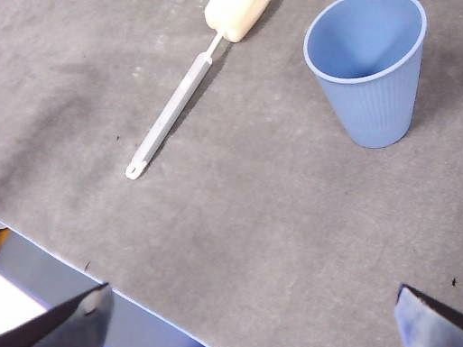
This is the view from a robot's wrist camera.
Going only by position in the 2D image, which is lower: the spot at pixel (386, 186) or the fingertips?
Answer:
the fingertips
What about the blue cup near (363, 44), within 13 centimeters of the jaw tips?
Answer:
no
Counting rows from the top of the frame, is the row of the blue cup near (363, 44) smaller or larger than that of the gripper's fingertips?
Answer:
smaller
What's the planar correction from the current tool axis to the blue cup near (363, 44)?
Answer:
right by 8.5 centimeters / up by 8.2 centimeters
